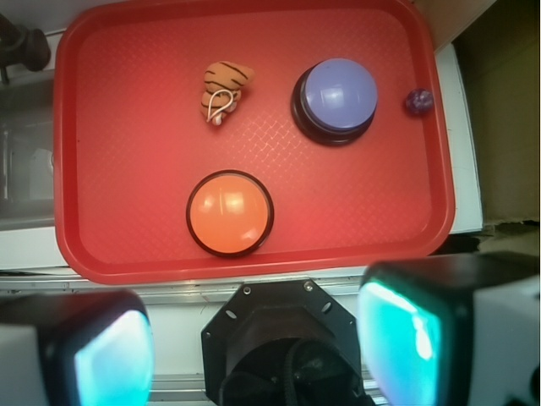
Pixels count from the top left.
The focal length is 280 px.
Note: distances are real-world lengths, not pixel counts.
Question: Now find how far pixel (166, 332) is from pixel (251, 207). Tell me briefly.
Answer: 15.6 centimetres

Question: Need to know the nearer one: pixel (251, 207) or pixel (388, 194). Tell me briefly.
Answer: Pixel (251, 207), it seems.

Question: From the camera, how far is the plush tiger at pixel (226, 90)? Tell me briefly.
Answer: The depth is 25.3 centimetres.

Question: In this picture, how far from the camera is the red tray at pixel (119, 245)? Tell me briefly.
Answer: Roughly 27.7 centimetres.

Question: Find the depth of pixel (246, 79). Tell me briefly.
Answer: I'd say 25.8 centimetres.

Question: Estimate the camera's range to pixel (121, 46). Tell me briefly.
Answer: Close to 28.8 centimetres.

Question: What's the camera's distance to pixel (166, 332)? Tell me briefly.
Answer: About 27.7 centimetres.

